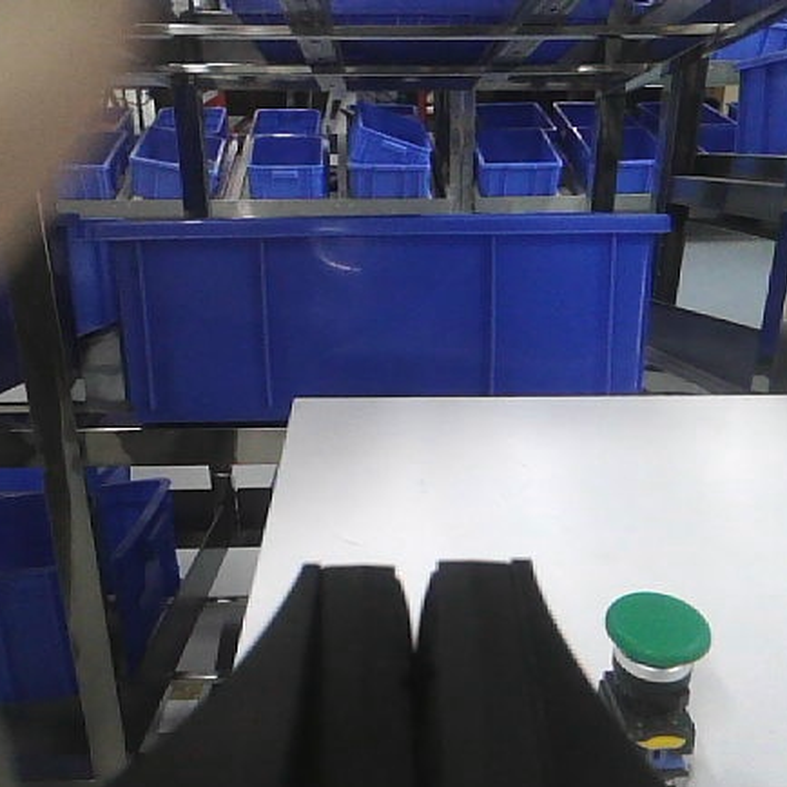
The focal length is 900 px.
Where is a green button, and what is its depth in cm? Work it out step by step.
Pixel: (662, 633)
Edge pixels: (606, 629), (708, 629)
Apparent size = 708 - 606 = 102 px
True size ≈ 3.6 cm
Distance from the camera = focal length × true size / apparent size = 900 × 3.6 / 102 = 31.8 cm
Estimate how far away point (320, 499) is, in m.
0.55
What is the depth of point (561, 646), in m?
0.09
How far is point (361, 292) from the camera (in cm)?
74.1
